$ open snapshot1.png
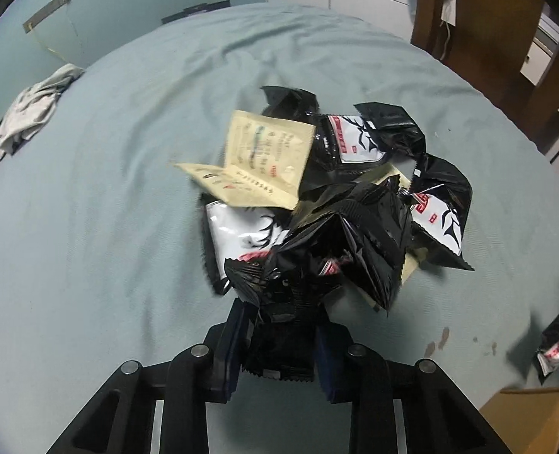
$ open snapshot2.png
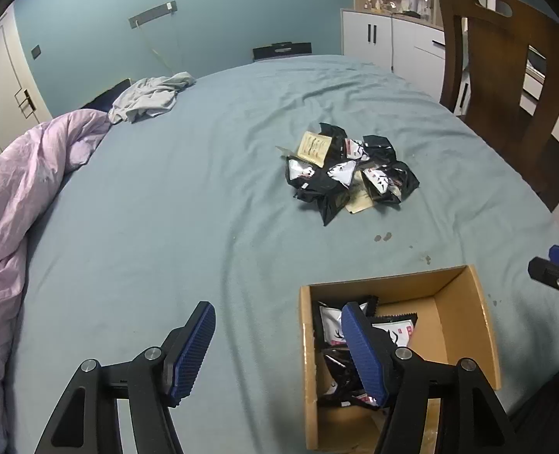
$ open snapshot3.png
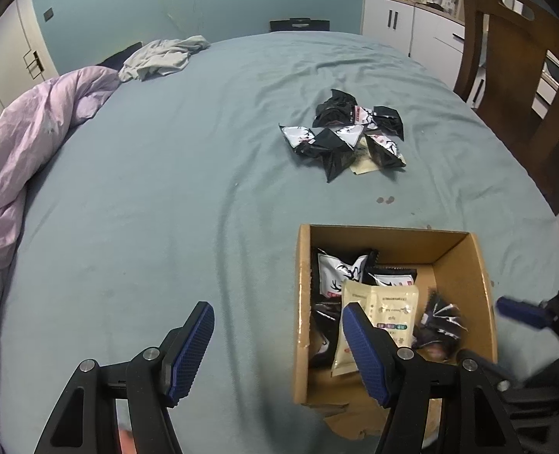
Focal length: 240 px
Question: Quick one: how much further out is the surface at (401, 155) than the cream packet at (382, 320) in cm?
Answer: 15.0 cm.

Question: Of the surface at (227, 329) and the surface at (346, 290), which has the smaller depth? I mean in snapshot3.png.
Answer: The surface at (346, 290).

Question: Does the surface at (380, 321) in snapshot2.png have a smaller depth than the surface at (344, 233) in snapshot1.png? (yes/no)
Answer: No.

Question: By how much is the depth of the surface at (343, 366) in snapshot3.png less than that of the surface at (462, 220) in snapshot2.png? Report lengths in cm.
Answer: 12.5 cm.

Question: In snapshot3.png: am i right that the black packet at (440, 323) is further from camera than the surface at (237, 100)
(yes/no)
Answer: No.

